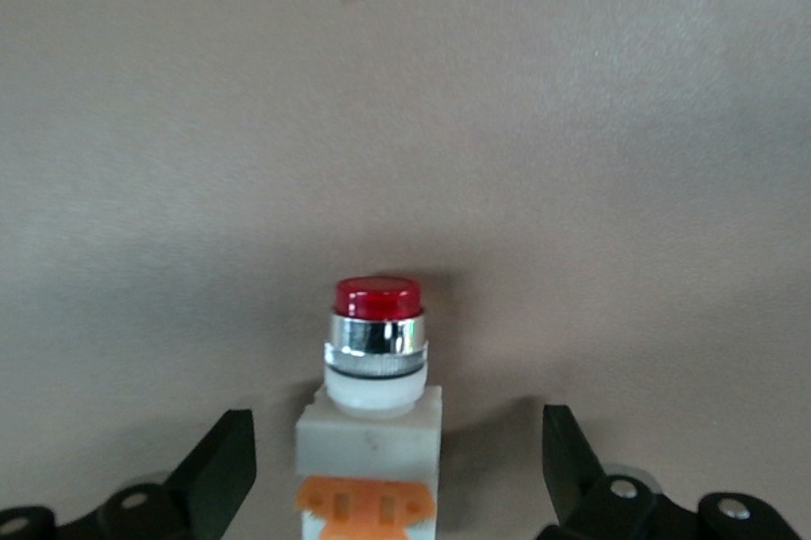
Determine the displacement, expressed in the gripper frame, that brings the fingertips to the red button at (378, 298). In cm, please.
left by 0.4 cm, up by 4.6 cm and back by 2.7 cm
